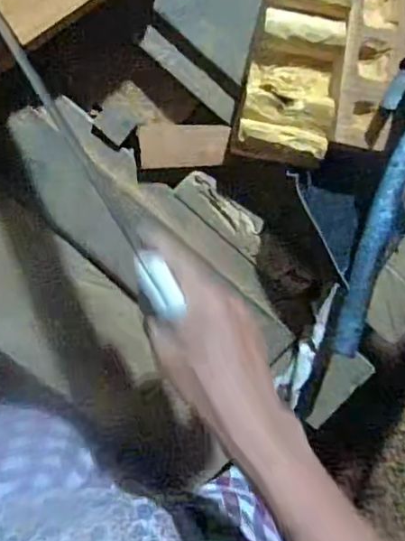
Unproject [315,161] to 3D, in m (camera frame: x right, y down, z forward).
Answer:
(0.090, -0.090, 0.457)

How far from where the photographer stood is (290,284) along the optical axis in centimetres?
53.3

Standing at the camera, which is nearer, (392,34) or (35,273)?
(392,34)

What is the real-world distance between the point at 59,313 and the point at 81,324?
24 mm

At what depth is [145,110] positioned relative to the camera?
19.72 inches

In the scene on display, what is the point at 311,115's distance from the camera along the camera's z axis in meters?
0.44

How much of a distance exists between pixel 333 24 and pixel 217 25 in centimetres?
9.4

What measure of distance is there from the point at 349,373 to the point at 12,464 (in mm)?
313

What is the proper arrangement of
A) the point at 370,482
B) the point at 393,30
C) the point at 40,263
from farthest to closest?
the point at 370,482 → the point at 40,263 → the point at 393,30

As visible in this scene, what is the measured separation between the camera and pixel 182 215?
19.86 inches

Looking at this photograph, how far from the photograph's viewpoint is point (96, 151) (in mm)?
476

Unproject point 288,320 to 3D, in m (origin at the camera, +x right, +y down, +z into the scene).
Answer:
(0.076, 0.042, 0.541)

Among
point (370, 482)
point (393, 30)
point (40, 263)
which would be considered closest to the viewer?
point (393, 30)

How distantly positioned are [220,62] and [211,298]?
0.21 meters

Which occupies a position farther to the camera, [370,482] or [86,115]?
[370,482]

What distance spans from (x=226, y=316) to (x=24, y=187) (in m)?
0.23

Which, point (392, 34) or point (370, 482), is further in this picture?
point (370, 482)

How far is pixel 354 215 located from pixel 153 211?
179 mm

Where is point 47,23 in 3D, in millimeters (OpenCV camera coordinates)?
(-120, -192, 402)

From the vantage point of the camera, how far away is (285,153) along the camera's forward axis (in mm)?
447

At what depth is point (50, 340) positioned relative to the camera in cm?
53.2

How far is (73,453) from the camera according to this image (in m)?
0.52

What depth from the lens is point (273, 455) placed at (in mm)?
360
